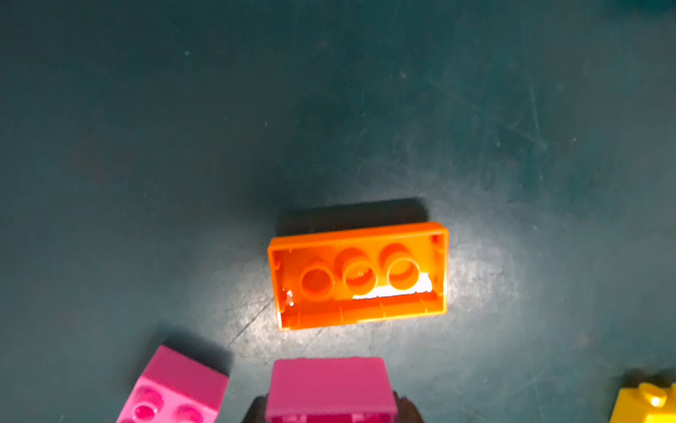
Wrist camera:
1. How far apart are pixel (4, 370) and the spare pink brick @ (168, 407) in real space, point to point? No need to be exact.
Roughly 73 millimeters
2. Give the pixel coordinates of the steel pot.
No steel pot in view, so I can't say.
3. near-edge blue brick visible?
No
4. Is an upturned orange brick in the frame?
Yes
